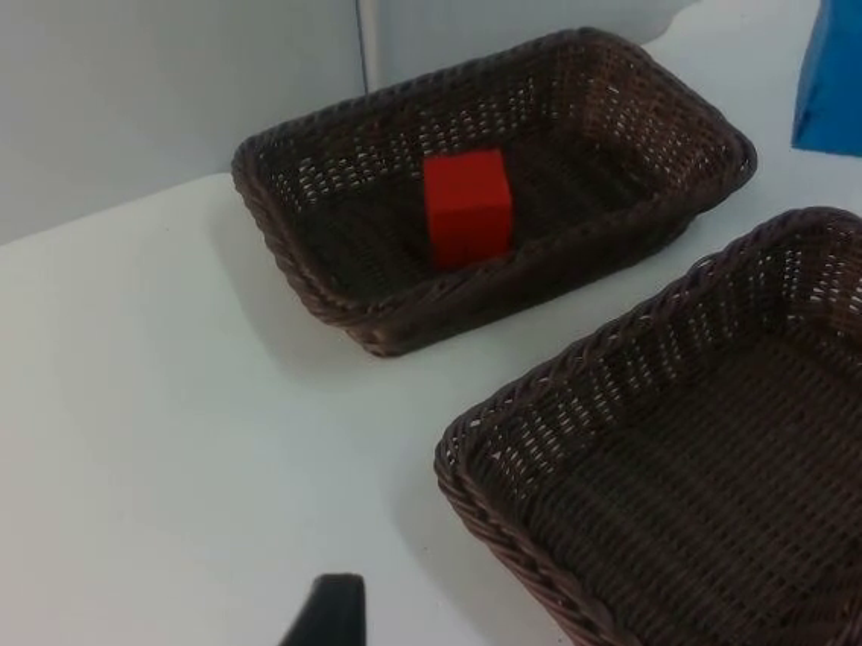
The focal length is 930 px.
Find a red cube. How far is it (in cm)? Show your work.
Pixel: (464, 186)
Opposite edges: (428, 214), (509, 204)
Apparent size = √((509 - 428)² + (214 - 204)²) = 82 px
Actual size ≈ 4.9 cm
Distance = focal length · actual size / apparent size = 930 · 4.9 / 82 = 55.6 cm
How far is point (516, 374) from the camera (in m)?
0.56
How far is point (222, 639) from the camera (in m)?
0.47
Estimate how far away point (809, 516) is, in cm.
47.2
